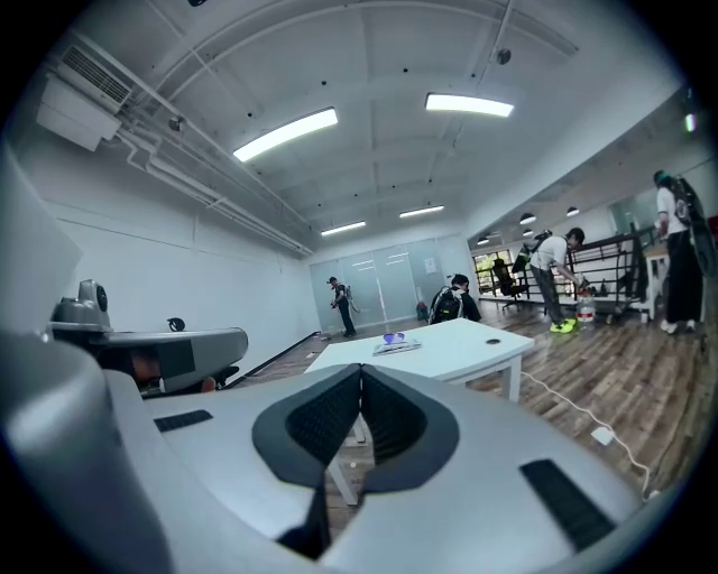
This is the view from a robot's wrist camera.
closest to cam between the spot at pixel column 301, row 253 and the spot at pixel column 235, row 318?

spot at pixel column 235, row 318

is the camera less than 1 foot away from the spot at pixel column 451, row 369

No

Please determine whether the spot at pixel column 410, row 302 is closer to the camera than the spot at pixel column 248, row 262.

No

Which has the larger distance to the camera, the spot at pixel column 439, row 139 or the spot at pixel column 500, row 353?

spot at pixel column 439, row 139

